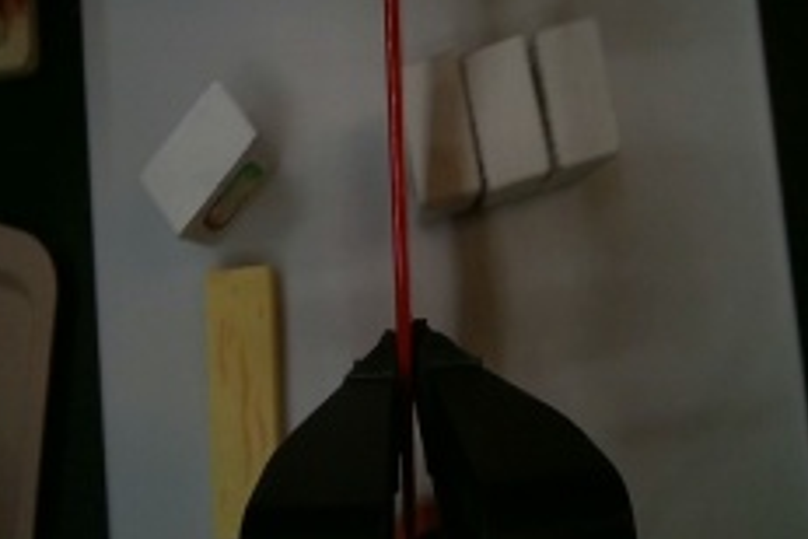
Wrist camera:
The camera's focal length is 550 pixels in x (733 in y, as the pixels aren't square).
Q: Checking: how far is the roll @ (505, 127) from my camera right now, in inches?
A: 7.2 in
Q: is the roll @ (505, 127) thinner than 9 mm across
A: No
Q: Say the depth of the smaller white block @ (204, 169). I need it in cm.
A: 18.9 cm
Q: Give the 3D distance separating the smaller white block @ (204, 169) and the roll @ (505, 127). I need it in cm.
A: 10.3 cm
